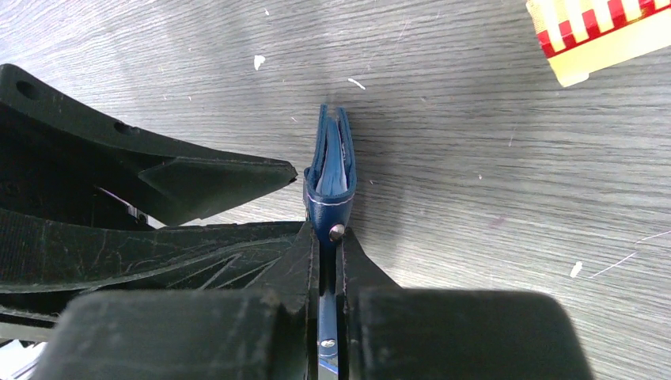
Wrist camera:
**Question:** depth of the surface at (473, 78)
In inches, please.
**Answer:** about 5.2 inches

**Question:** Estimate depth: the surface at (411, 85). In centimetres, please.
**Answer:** about 14.7 centimetres

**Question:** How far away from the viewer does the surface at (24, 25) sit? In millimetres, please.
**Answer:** about 361 millimetres

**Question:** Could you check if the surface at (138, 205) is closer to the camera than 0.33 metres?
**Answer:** yes

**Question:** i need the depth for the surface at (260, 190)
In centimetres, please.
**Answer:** about 18.3 centimetres

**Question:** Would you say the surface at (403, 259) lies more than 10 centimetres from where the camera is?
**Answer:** yes

